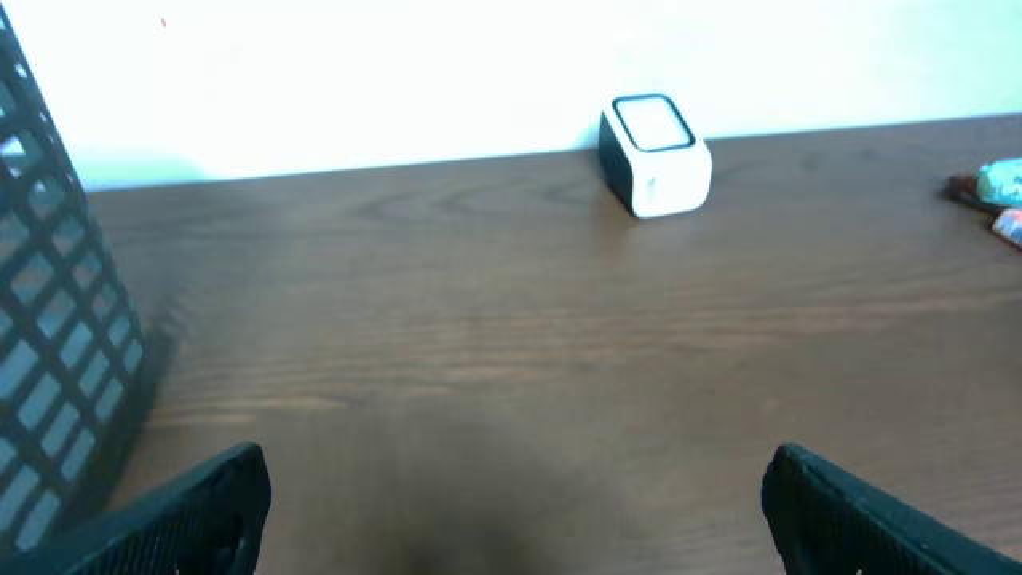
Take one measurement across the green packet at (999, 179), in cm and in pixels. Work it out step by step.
Actual size ≈ 4.5 cm
Edge pixels: (999, 160), (999, 205)
Size in the image = 205 - 160 = 45 px
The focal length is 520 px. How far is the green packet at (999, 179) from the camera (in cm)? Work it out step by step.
Distance from the camera = focal length * actual size / size in the image = 520 * 4.5 / 45 = 52.0 cm
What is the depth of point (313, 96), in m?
0.55
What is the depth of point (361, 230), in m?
0.52
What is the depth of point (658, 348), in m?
0.40
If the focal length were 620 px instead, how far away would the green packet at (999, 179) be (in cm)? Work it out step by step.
Distance from the camera = focal length * actual size / size in the image = 620 * 4.5 / 45 = 62.0 cm
